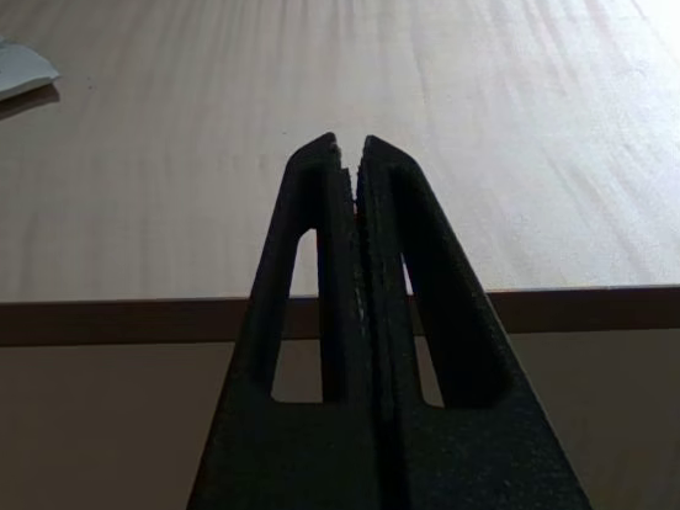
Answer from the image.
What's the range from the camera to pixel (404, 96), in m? Approximately 0.291 m.
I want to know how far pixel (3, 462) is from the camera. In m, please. Somewhere near 0.257 m.
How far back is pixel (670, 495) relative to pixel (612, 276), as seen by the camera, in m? Around 0.066 m deeper.
